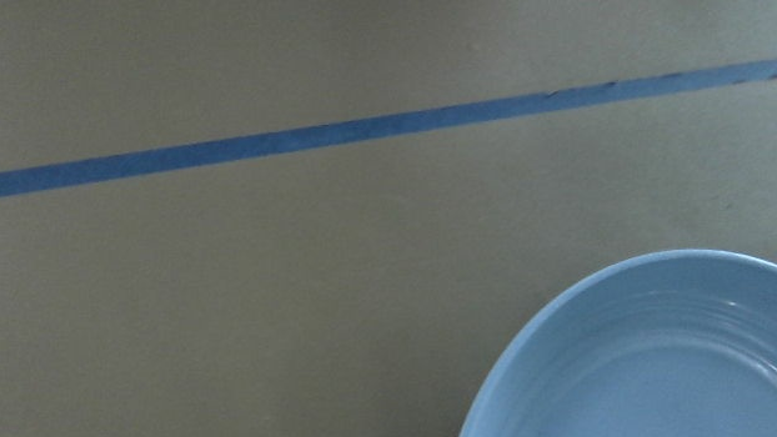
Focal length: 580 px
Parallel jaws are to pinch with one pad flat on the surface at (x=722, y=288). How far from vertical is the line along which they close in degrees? 46°
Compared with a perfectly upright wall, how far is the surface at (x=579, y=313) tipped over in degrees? 45°
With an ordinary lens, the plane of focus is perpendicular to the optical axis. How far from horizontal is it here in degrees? 25°
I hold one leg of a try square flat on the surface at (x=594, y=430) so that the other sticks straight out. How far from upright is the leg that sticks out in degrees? 10°
